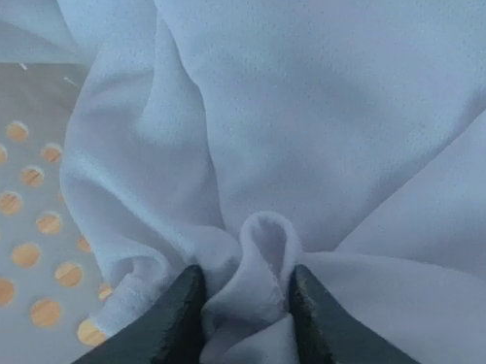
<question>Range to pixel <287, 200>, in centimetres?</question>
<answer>14.9 cm</answer>
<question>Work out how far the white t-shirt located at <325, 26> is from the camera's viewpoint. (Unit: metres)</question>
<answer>0.142 m</answer>
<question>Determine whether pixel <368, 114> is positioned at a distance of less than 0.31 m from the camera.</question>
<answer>yes</answer>
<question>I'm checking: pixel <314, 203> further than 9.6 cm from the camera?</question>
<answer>yes</answer>
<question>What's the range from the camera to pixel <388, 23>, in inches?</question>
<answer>5.6 in</answer>
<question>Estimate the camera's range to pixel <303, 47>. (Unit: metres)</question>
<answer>0.143 m</answer>
